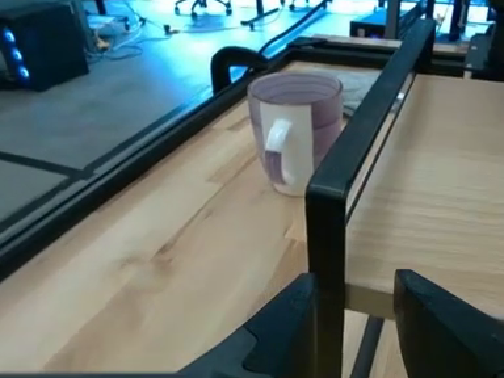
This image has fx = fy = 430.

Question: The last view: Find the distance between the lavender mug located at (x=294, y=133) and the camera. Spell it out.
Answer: Thirty-seven centimetres

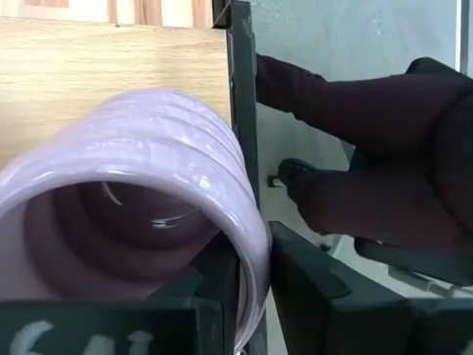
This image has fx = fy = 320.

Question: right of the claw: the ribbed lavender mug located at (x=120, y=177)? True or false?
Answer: False

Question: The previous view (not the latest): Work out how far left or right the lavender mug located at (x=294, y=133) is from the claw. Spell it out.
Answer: Left by three centimetres

